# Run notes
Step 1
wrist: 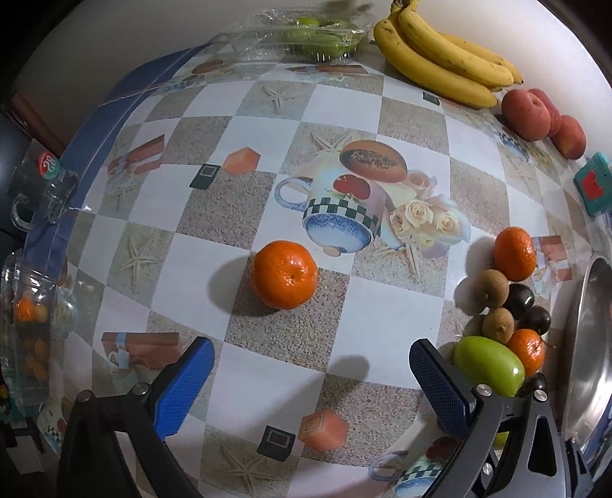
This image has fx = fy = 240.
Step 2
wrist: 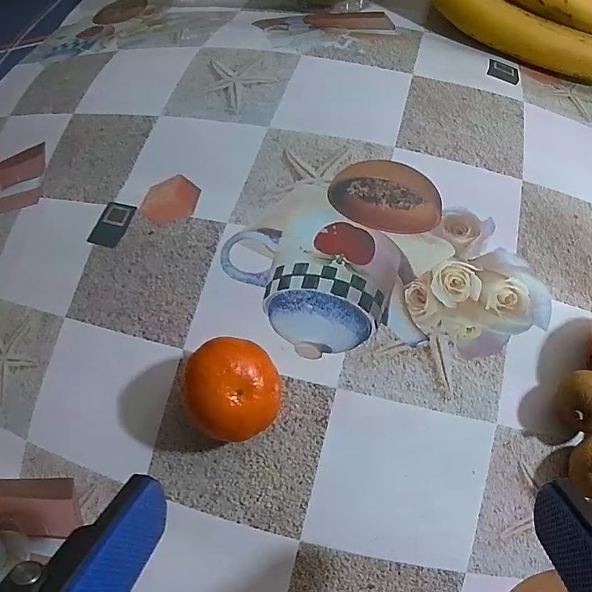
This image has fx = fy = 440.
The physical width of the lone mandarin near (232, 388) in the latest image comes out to 4 cm.
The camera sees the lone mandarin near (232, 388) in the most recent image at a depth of 15 cm.
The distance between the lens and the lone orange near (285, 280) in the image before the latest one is 12 cm.
